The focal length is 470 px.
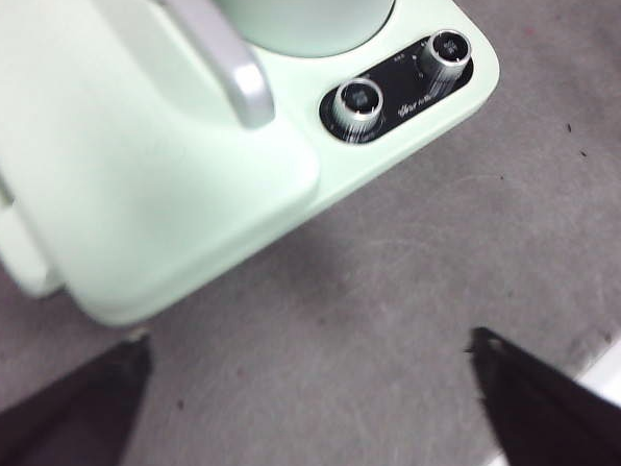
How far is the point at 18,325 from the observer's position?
0.33 m

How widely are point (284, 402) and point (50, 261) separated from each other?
0.17 m

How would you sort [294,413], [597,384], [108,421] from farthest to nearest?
1. [597,384]
2. [294,413]
3. [108,421]

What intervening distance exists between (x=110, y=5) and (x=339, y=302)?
253 millimetres

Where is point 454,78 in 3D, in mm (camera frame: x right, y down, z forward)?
(106, -114, 349)

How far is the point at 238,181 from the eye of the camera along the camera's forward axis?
276mm

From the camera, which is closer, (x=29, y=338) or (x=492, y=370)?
(x=492, y=370)

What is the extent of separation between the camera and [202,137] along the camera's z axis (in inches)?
11.16

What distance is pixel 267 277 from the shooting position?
1.148ft

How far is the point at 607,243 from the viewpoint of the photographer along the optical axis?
387 millimetres

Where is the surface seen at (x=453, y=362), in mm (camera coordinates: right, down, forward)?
(103, 93, 342)

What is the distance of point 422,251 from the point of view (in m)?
0.37

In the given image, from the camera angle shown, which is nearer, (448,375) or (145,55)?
(145,55)

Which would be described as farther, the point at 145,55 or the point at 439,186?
the point at 439,186

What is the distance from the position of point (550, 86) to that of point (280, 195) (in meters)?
0.31

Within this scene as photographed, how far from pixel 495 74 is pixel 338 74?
0.12 m

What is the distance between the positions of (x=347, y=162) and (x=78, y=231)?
0.17 m

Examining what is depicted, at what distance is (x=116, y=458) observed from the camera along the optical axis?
0.343 feet

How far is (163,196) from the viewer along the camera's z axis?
10.64 inches

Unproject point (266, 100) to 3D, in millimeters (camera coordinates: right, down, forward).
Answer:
(-25, -76, 271)

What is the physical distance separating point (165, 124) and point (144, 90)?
1.07 inches

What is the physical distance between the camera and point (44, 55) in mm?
292

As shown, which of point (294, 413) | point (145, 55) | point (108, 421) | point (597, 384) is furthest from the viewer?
point (597, 384)
